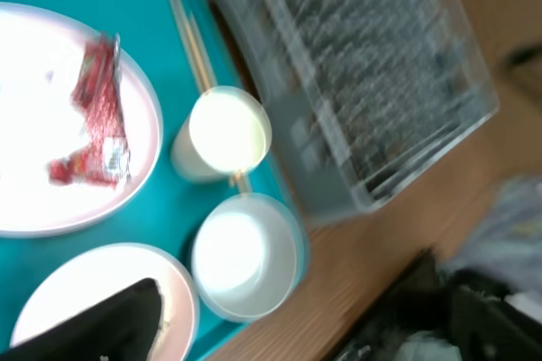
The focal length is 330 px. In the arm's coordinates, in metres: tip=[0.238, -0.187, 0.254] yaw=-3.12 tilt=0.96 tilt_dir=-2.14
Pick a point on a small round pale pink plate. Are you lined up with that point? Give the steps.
Small round pale pink plate: pixel (111, 266)
Where the gripper would land if lowered vertically: (123, 281)
Gap right in the image ≈ -0.015 m
Gap up in the image ≈ 0.012 m
Image right, in the arm's axes = (cos(yaw), sin(yaw)) = (cos(-3.12), sin(-3.12)) = (-1.000, -0.022)
Image up, in the arm's axes = (-sin(yaw), cos(yaw)) = (0.022, -1.000)
Move = gap right × image right + gap up × image up = -0.015 × (-1.000, -0.022) + 0.012 × (0.022, -1.000) = (0.015, -0.012) m
New position = tip + move = (0.238, -0.187) + (0.015, -0.012) = (0.253, -0.199) m
Length of the move = √(0.015² + (-0.012)²) = 0.019 m
Lined up (within 0.02 m)? 0.019 < 0.02, so yes
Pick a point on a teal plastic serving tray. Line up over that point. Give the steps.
Teal plastic serving tray: pixel (158, 220)
Where the gripper would land if lowered vertically: (123, 281)
Gap right in the image ≈ 0.022 m
Gap up in the image ≈ 0.058 m
Image right, in the arm's axes = (cos(yaw), sin(yaw)) = (cos(-3.12), sin(-3.12)) = (-1.000, -0.022)
Image up, in the arm's axes = (-sin(yaw), cos(yaw)) = (0.022, -1.000)
Move = gap right × image right + gap up × image up = 0.022 × (-1.000, -0.022) + 0.058 × (0.022, -1.000) = (-0.021, -0.058) m
New position = tip + move = (0.238, -0.187) + (-0.021, -0.058) = (0.217, -0.245) m
Length of the move = √((-0.021)² + (-0.058)²) = 0.062 m
Lined up already (within 0.02 m)? 0.062 ≥ 0.02, so no
